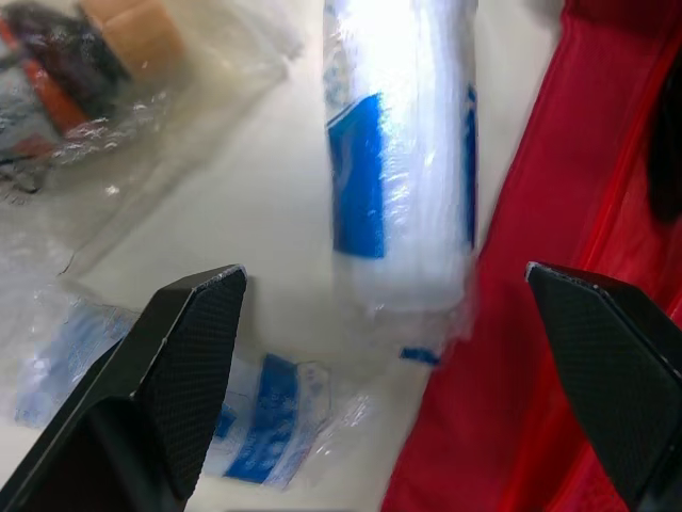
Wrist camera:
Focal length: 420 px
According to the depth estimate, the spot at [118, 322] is 0.100 meters from the camera.
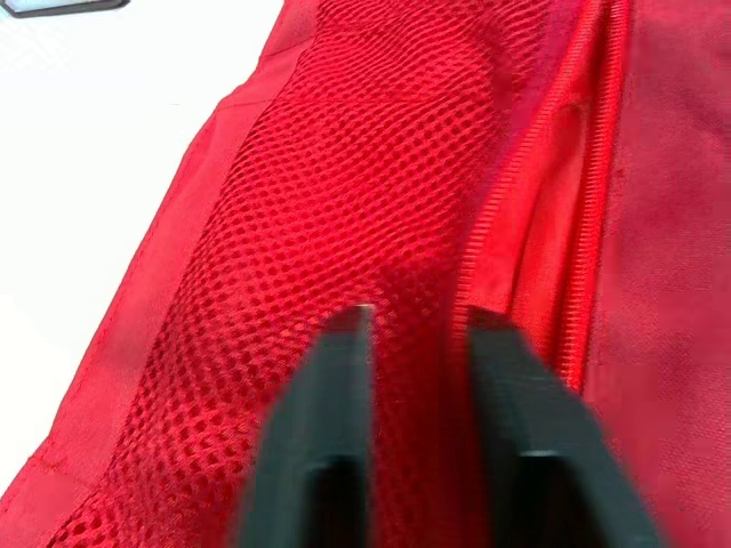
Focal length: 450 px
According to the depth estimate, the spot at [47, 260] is 0.204 meters from the camera.
